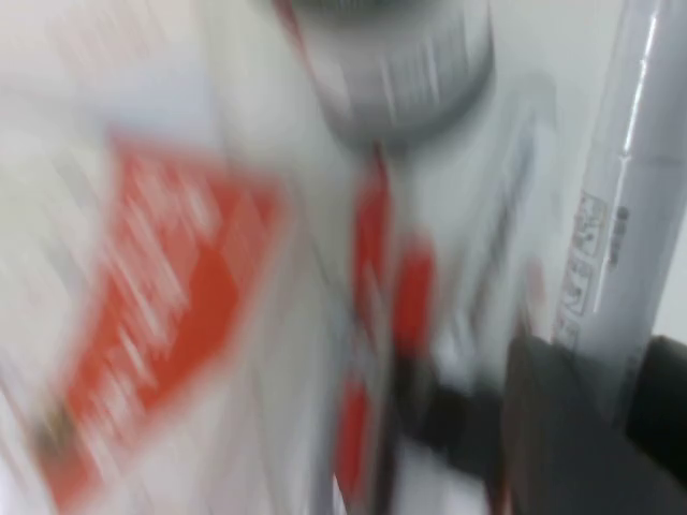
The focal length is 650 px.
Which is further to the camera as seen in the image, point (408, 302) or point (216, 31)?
point (216, 31)

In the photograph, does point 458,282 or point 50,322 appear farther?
point 50,322

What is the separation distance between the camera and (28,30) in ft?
1.566

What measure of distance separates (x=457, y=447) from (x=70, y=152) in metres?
0.297

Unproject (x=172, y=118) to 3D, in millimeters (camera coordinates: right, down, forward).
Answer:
(-98, -89, 393)

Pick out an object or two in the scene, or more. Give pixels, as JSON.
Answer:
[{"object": "frosted barrel", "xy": [623, 205]}]

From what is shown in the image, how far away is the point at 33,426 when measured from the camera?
0.345 m

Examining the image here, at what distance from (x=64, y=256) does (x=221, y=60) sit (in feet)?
0.493

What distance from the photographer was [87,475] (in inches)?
12.64

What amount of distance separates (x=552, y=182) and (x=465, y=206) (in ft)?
0.132

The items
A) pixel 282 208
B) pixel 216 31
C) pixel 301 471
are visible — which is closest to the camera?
pixel 301 471

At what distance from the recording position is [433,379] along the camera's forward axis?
28.4 cm

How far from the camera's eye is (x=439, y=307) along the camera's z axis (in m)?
0.296

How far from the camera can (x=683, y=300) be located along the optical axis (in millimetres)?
266

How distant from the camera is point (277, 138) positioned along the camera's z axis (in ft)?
1.184

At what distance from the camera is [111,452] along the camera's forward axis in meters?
0.322

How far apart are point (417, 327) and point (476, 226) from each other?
0.182 ft

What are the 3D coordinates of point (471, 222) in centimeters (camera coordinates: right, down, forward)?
(6.5, -2.0, 30.6)
